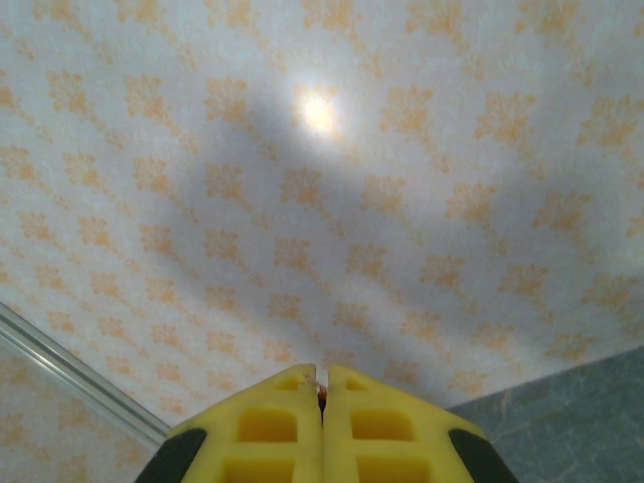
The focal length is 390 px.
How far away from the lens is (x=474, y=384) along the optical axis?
1.855ft

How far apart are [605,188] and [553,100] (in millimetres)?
111

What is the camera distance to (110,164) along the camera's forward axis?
1.575 feet

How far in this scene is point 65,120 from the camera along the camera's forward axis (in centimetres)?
45.9

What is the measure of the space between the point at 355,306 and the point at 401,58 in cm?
30.9

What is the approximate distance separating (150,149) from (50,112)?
0.124 metres

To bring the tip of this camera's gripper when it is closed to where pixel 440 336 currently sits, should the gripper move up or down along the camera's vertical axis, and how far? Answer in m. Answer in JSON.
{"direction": "down", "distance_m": 0.098}

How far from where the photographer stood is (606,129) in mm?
366

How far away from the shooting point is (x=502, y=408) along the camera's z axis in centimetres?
53.8

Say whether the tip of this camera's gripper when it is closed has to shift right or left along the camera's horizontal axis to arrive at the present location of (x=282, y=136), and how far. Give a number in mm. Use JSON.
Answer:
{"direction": "left", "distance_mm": 48}

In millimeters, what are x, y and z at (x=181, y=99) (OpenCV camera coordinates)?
(-156, -150, 422)

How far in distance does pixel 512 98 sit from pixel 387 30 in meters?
0.132

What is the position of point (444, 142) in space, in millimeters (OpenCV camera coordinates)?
(120, -97, 399)

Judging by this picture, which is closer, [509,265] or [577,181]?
[577,181]

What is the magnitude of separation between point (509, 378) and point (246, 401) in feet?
1.877

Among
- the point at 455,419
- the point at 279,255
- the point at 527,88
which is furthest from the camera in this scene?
the point at 279,255

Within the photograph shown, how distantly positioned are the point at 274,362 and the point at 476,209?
0.386 m

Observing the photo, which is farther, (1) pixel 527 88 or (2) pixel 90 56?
(2) pixel 90 56

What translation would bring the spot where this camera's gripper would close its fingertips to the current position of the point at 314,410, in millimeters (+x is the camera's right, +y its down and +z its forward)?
(-2, -4, -23)

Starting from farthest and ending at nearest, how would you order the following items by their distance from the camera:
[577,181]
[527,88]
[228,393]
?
[228,393] > [577,181] > [527,88]

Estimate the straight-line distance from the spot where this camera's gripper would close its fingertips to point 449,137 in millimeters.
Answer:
353

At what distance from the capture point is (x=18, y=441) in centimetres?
60.8

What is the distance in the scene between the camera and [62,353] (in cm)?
68.8

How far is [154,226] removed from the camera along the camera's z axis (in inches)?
20.45

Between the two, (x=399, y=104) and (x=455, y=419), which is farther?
(x=399, y=104)

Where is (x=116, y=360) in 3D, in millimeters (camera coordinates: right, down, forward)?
(-371, 217, 690)

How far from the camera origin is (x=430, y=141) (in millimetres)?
401
